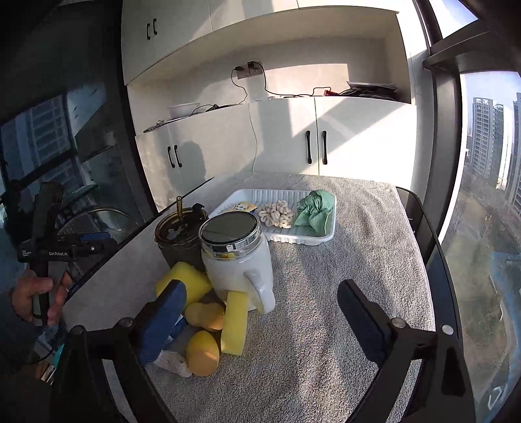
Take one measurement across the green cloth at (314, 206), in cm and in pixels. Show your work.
Physical size ≈ 7.6 cm
Endpoints: (309, 226), (320, 189)
Size in the image = sqrt((320 - 309)^2 + (226 - 189)^2) = 39 px
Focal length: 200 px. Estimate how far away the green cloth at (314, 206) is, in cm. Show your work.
Distance from the camera = focal length * physical size / size in the image = 200 * 7.6 / 39 = 39.0 cm
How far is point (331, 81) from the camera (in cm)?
81.0
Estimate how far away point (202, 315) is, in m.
0.228
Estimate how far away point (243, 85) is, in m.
1.001
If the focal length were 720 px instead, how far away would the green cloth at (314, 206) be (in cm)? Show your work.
Distance from the camera = focal length * physical size / size in the image = 720 * 7.6 / 39 = 140.3 cm
